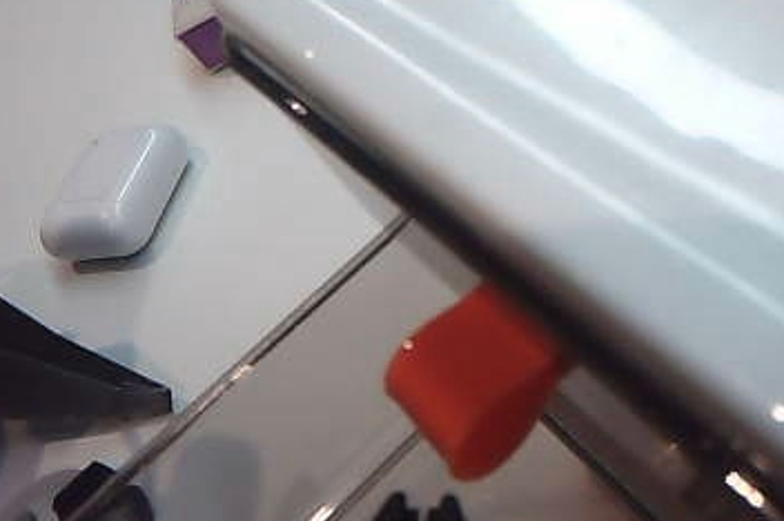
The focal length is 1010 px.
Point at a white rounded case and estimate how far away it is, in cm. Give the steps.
Location: (114, 188)
Opposite edges: (78, 264), (149, 128)
Size in the image = sqrt((149 - 78)^2 + (264 - 128)^2) = 153 px
True size: about 5.5 cm
Depth = focal length * true size / size in the image = 1010 * 5.5 / 153 = 36.3 cm
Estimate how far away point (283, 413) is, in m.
0.293
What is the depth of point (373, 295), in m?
0.310
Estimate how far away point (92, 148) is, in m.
0.385
